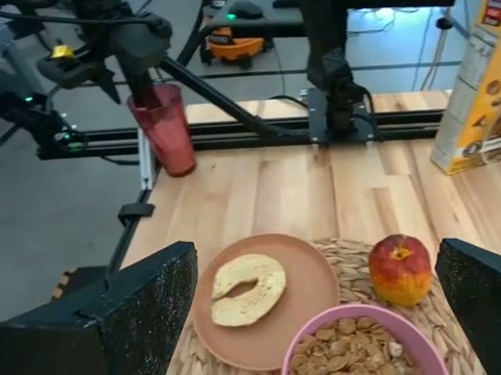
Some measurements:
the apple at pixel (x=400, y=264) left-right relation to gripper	right
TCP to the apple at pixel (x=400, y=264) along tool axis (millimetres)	226
